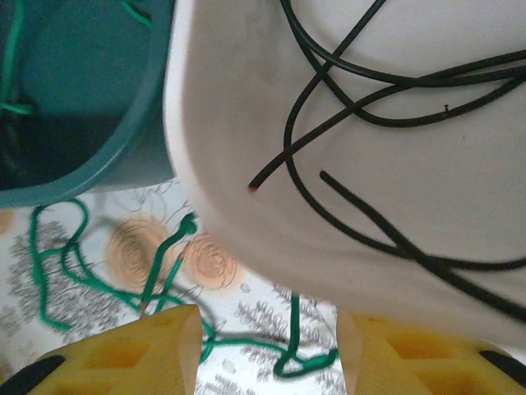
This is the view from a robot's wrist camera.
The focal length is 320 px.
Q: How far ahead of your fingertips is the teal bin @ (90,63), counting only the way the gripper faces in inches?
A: 4.7 inches
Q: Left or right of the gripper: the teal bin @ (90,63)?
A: left
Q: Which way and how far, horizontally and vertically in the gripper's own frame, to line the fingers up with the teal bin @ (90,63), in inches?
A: 3.8 inches left; 2.5 inches up
